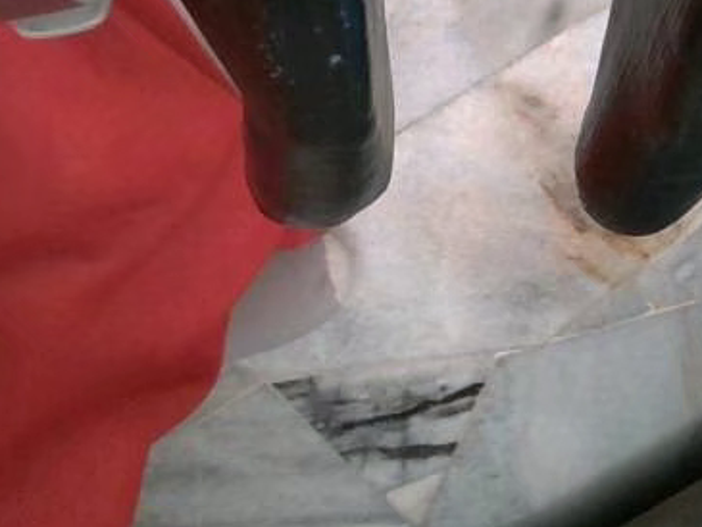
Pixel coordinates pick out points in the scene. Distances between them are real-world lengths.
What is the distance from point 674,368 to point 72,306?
65.0 cm

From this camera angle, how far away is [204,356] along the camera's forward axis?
1.469 feet

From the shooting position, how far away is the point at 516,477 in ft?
2.746

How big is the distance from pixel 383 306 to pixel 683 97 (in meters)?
0.623

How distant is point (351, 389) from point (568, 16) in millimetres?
391

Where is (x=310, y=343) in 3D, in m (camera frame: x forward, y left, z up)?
(0.697, 0.035, -0.071)

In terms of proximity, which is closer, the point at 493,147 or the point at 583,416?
the point at 493,147

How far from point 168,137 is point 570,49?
333mm

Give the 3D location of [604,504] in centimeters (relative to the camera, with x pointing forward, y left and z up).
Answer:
(88.6, -30.0, -28.5)

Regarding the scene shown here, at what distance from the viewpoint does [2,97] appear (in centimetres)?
37.3

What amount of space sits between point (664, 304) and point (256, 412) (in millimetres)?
416

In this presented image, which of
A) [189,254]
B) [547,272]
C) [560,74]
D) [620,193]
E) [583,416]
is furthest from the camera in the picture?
[583,416]

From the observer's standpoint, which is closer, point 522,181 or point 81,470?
point 81,470

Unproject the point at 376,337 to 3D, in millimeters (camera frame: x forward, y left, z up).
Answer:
(704, -24, -67)

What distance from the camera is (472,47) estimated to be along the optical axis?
57.3 centimetres

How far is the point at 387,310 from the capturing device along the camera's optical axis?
0.690 meters

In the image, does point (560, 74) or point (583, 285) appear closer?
point (560, 74)

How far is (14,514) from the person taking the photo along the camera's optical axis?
12.00 inches

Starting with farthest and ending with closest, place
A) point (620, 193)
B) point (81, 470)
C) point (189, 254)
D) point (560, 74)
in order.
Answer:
point (560, 74) > point (189, 254) > point (81, 470) > point (620, 193)

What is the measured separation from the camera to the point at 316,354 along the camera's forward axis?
704 mm

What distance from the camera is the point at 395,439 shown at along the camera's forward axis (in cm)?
77.5

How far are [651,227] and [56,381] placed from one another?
0.305 meters

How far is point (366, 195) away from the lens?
91 millimetres
